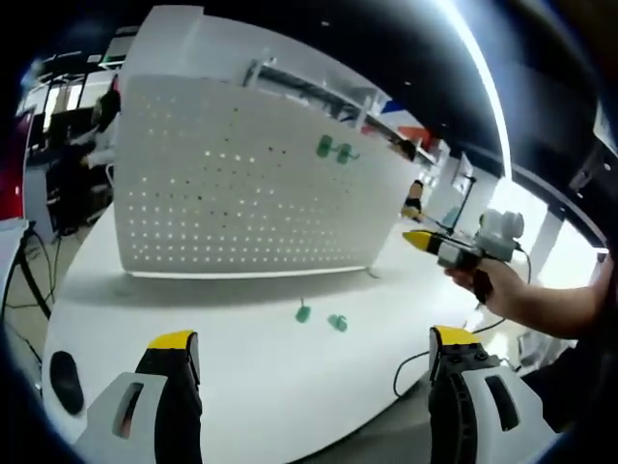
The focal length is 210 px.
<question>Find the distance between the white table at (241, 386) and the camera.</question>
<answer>About 22.9 centimeters.</answer>
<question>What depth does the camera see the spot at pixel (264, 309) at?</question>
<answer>About 38.5 centimeters.</answer>
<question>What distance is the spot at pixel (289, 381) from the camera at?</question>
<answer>About 26.3 centimeters.</answer>
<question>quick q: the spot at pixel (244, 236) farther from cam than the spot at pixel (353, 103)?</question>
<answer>No.</answer>
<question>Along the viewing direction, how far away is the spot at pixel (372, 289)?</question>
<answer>About 57.7 centimeters.</answer>
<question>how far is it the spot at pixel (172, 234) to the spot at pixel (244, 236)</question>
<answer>About 14.5 centimeters.</answer>
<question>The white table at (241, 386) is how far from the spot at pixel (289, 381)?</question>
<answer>About 7.5 centimeters.</answer>
